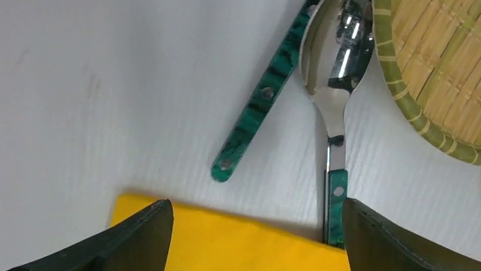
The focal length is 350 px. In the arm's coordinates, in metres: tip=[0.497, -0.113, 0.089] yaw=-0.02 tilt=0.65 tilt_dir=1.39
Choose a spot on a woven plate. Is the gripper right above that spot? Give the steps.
Woven plate: pixel (454, 11)
Going straight down, the gripper lands at: (245, 173)
Gap right in the picture ~ 0.111 m
Gap up in the picture ~ 0.090 m
Picture right, in the arm's axes = (cos(yaw), sin(yaw)) = (cos(-0.02), sin(-0.02)) = (1.000, -0.020)
Picture up, in the arm's axes = (-sin(yaw), cos(yaw)) = (0.020, 1.000)
Move = gap right * picture right + gap up * picture up = 0.111 * (1.000, -0.020) + 0.090 * (0.020, 1.000) = (0.113, 0.088) m
Target = tip + move = (0.497, -0.113) + (0.113, 0.088) = (0.610, -0.025) m
Length of the move = sqrt(0.113**2 + 0.088**2) = 0.143 m
Lined up (within 0.02 m)? 0.143 >= 0.02, so no
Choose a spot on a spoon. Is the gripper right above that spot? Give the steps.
Spoon: pixel (338, 43)
Going straight down, the gripper lands at: (245, 173)
Gap right in the picture ~ 0.046 m
Gap up in the picture ~ 0.072 m
Picture right, in the arm's axes = (cos(yaw), sin(yaw)) = (cos(-0.02), sin(-0.02)) = (1.000, -0.020)
Picture up, in the arm's axes = (-sin(yaw), cos(yaw)) = (0.020, 1.000)
Move = gap right * picture right + gap up * picture up = 0.046 * (1.000, -0.020) + 0.072 * (0.020, 1.000) = (0.047, 0.071) m
Target = tip + move = (0.497, -0.113) + (0.047, 0.071) = (0.544, -0.042) m
Length of the move = sqrt(0.047**2 + 0.071**2) = 0.085 m
Lined up (within 0.02 m)? 0.085 >= 0.02, so no
